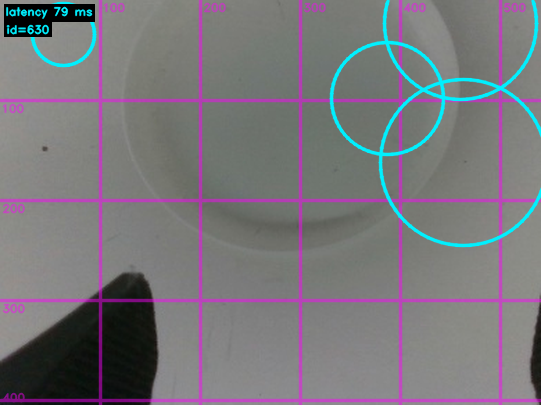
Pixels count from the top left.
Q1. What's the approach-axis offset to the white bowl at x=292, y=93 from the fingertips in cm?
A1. 25.9 cm

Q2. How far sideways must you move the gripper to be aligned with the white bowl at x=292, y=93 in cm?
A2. left 1.8 cm

